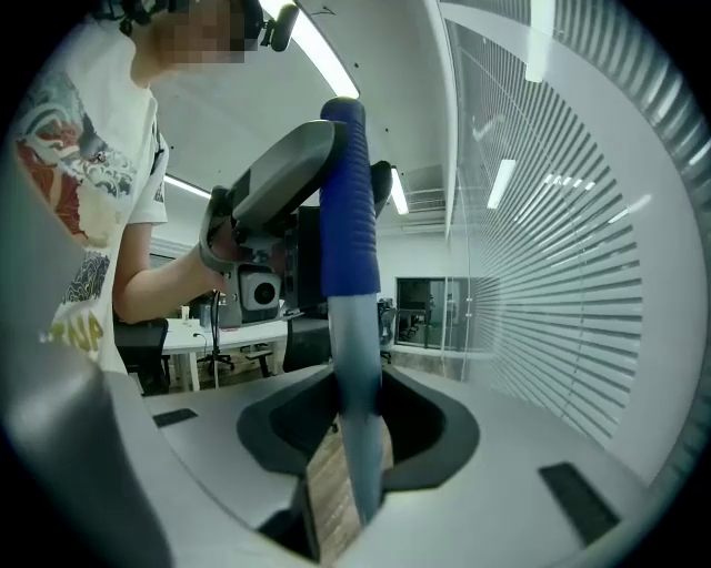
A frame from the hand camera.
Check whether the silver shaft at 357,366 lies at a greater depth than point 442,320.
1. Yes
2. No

2

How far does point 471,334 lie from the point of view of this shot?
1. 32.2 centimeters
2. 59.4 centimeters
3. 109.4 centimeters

3

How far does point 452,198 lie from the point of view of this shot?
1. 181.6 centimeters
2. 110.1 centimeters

1

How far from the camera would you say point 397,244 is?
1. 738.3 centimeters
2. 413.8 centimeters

2

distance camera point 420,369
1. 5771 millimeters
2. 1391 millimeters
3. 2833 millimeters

3

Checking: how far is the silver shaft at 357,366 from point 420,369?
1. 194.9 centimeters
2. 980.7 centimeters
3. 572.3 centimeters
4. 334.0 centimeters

4

